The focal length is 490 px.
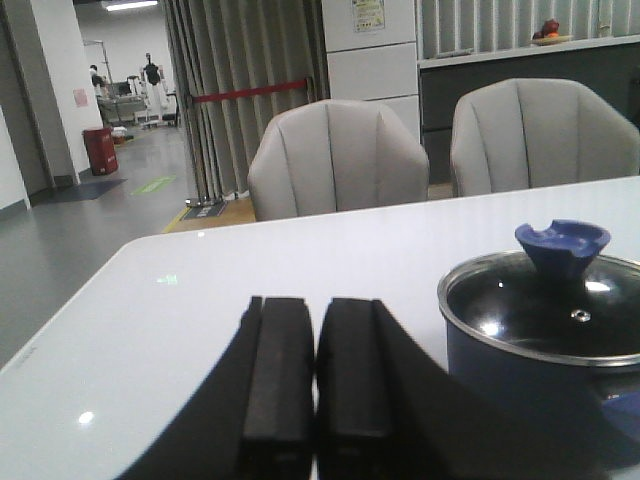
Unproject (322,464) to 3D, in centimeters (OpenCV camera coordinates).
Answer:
(0.0, 3.9, 7.9)

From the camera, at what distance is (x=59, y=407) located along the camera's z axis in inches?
17.71

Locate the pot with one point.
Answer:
(545, 345)

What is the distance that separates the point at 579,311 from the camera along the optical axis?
32.2 centimetres

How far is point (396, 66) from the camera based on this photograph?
2.90m

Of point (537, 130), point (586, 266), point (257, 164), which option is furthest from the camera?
point (537, 130)

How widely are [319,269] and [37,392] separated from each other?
351 millimetres

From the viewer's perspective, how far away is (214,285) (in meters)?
0.66

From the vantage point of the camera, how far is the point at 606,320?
317 mm

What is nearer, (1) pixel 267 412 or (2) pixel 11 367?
(1) pixel 267 412

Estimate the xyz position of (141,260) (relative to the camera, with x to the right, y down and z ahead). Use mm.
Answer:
(-282, 64, 780)

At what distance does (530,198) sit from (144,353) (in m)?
0.68

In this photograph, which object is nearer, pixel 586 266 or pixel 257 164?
pixel 586 266

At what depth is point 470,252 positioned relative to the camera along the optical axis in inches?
26.72

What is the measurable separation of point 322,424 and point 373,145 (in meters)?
1.27

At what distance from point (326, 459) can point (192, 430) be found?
0.072 ft

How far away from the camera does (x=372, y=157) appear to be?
51.98 inches

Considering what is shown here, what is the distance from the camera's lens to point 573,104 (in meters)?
1.30
